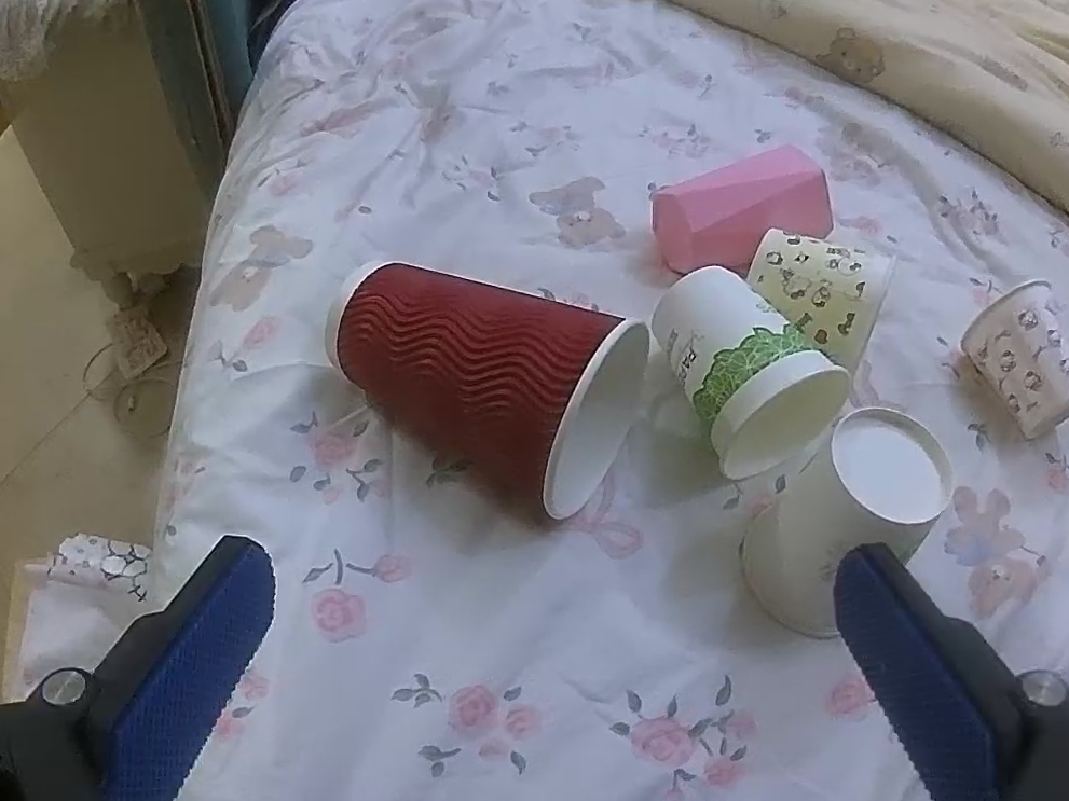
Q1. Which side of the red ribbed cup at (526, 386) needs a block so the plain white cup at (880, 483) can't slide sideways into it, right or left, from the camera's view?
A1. right

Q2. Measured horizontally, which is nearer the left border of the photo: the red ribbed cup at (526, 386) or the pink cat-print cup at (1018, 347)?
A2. the red ribbed cup

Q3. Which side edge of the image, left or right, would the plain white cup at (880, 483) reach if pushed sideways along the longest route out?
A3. left

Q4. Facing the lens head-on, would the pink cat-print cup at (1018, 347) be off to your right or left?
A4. left

